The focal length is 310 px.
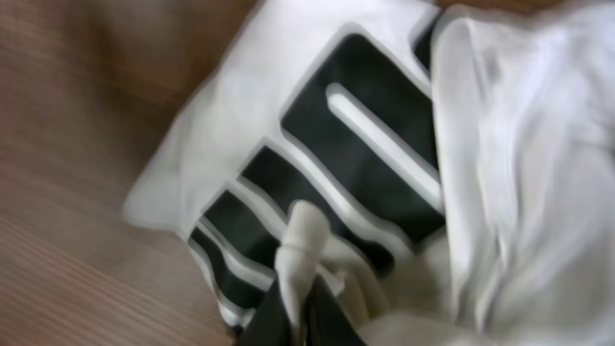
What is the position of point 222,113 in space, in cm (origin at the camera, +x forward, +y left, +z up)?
(18.6, 4.9, 3.5)

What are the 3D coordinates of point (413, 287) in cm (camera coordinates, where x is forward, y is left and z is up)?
(18.1, -6.3, -6.8)

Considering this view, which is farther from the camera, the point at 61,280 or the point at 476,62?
the point at 61,280

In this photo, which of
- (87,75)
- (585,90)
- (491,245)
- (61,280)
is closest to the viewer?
(585,90)

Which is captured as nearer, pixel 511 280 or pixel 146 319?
pixel 511 280

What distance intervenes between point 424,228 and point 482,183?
0.04 m

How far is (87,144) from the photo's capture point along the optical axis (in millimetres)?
203

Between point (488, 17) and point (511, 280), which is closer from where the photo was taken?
point (488, 17)

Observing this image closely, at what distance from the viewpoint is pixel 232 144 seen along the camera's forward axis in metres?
0.19

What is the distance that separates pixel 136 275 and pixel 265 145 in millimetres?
127

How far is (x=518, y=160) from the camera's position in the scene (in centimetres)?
15.7

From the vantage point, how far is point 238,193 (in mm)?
192

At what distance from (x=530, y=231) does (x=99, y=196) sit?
260mm

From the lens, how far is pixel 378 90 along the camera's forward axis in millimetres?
167

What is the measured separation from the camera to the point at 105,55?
19.2 cm

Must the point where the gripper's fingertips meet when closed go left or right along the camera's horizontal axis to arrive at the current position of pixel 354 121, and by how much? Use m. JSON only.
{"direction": "right", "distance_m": 0.027}

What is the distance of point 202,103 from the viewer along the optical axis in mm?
185

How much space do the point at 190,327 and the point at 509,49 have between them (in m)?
0.25

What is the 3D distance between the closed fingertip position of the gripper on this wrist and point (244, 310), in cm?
11.6

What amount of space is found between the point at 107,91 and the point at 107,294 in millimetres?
140

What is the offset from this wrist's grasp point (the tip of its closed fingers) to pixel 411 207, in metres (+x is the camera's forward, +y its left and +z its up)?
(0.077, -0.059, 0.015)

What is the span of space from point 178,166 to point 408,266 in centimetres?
15.1

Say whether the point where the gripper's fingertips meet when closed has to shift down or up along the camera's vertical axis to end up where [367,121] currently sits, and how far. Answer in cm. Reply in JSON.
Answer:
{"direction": "up", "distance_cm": 6.2}

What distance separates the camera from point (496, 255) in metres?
0.17

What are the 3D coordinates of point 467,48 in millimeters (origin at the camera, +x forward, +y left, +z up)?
(152, -80, 60)

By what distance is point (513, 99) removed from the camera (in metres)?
0.15

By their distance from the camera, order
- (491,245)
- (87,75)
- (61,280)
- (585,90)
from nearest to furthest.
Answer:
(585,90), (491,245), (87,75), (61,280)
